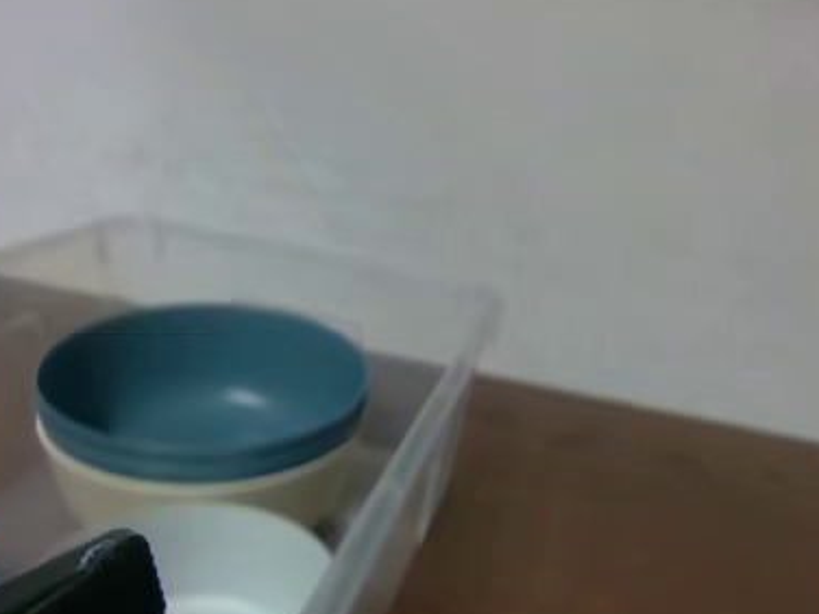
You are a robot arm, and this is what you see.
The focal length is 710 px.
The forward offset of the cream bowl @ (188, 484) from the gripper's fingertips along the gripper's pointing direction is 187 mm.
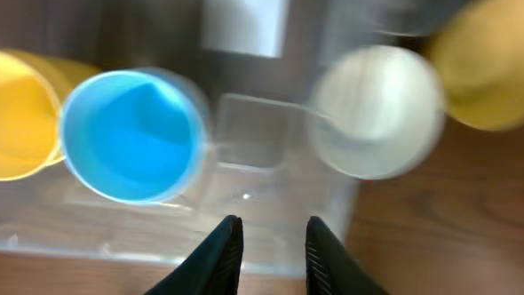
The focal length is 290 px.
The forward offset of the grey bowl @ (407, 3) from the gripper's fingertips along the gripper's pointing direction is 238 mm.
